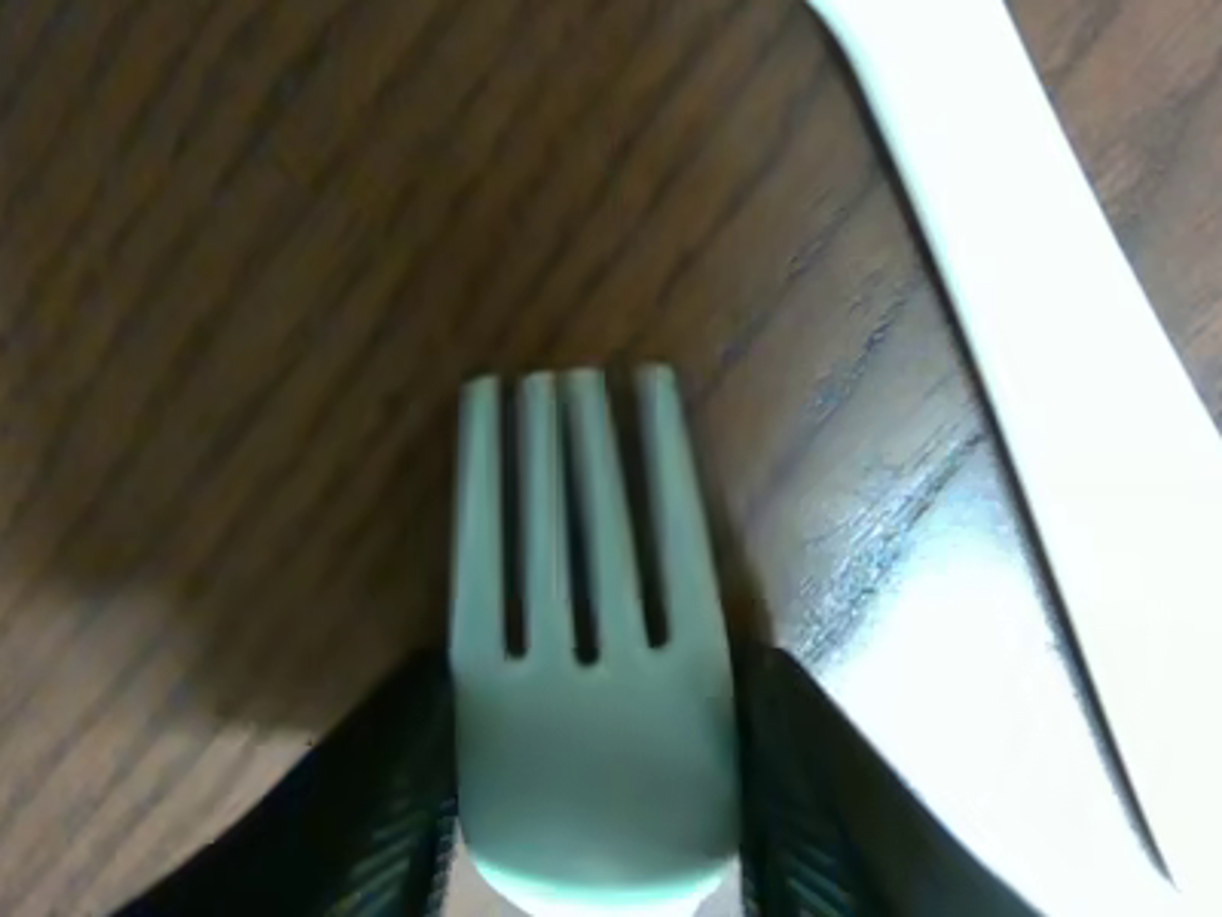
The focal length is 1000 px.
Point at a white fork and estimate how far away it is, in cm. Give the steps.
Position in the image: (594, 744)
Opposite edges: (450, 653), (724, 636)
Size in pixels = √((724 − 450)² + (653 − 636)²) = 275 px
Real size ≈ 2.4 cm
Depth = focal length × real size / size in pixels = 1000 × 2.4 / 275 = 8.7 cm
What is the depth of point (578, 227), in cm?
8.5
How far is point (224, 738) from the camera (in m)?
0.098
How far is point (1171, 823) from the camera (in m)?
0.095
